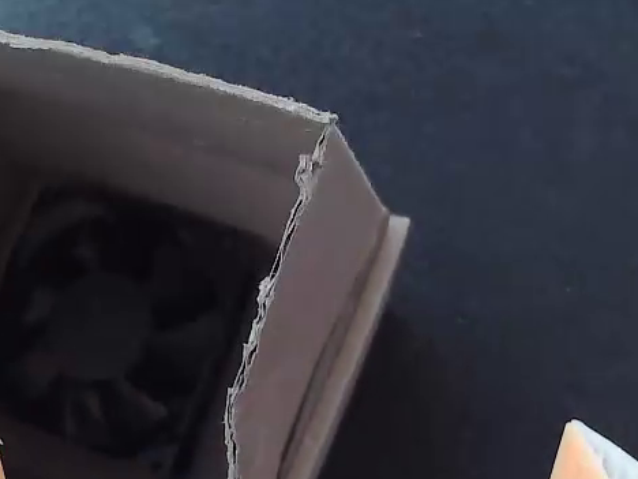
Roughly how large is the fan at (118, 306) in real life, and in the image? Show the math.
Physical span ≈ 9.8 cm
Edges: (69, 439), (156, 206)
Span in pixels = sqrt((156 - 69)^2 + (439 - 206)^2) = 249 px
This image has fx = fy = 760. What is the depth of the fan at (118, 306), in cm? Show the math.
Distance = focal length * physical span / span in pixels = 760 * 9.8 / 249 = 29.9 cm
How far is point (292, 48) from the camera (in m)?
0.33
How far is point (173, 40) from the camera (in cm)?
33.9
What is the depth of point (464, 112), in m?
0.32
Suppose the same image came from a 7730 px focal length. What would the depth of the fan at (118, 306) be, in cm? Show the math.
Distance = focal length * physical span / span in pixels = 7730 * 9.8 / 249 = 304.2 cm
